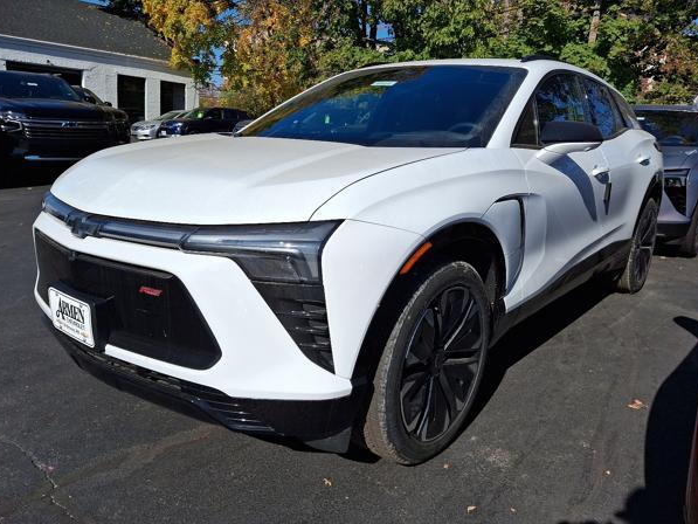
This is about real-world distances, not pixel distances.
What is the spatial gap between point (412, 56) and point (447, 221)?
31.7ft

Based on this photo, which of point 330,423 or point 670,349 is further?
point 670,349

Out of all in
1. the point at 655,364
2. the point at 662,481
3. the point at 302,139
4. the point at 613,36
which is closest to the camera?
the point at 662,481

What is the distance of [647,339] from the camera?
409 cm

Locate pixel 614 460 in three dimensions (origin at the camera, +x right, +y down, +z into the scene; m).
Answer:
(1.13, 0.84, 2.65)

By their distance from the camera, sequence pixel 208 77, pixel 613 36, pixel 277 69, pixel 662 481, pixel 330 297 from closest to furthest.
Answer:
1. pixel 330 297
2. pixel 662 481
3. pixel 613 36
4. pixel 277 69
5. pixel 208 77

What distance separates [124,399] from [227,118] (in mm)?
18134

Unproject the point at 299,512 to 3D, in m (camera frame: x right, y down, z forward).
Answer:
(-0.18, 0.92, 2.28)

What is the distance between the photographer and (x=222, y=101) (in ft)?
80.2

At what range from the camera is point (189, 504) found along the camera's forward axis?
231cm

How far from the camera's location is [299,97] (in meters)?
3.93

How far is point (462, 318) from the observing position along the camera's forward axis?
2.53m

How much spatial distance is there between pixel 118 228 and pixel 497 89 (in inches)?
77.3

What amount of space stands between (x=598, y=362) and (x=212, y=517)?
247 cm

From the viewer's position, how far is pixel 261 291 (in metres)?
1.93

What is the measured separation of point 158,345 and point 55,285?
60cm

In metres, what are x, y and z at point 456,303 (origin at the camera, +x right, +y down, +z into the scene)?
(0.43, 0.17, 2.48)

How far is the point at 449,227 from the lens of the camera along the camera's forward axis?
2295mm

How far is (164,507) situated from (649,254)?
433 cm

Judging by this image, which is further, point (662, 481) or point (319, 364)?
point (662, 481)

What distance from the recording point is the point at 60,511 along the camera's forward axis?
225 cm

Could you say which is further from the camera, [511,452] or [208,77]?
[208,77]

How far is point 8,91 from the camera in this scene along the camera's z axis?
1002 centimetres
